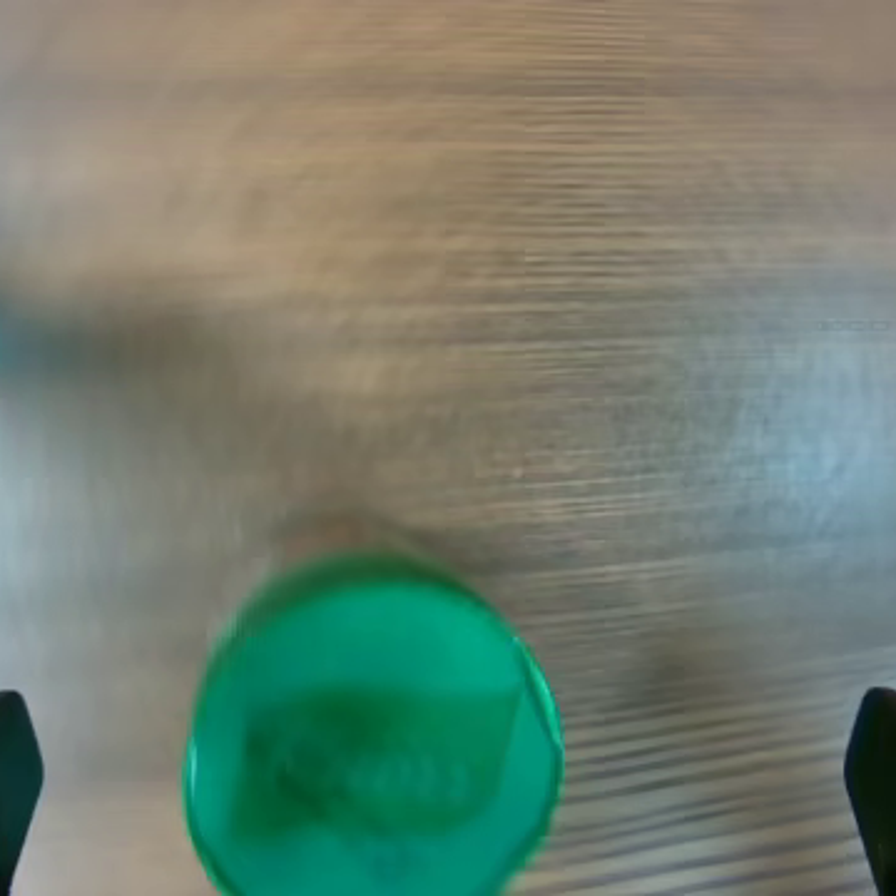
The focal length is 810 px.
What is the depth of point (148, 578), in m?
0.208
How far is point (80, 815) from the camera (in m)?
0.207
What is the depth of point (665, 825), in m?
0.240
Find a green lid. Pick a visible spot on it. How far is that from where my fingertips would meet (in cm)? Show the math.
Where the fingertips would meet: pixel (438, 735), depth ≈ 9.5 cm
Green lid: pixel (372, 775), depth ≈ 13.5 cm
Forward = object depth - fingertip depth = 13.5 - 9.5 = 4.0 cm
Right of the fingertips ≈ -1.2 cm
Down from the fingertips ≈ 2.1 cm
Distance = √(forward² + right² + down²) = √(4.0² + (-1.2)² + 2.1²) = 4.7 cm
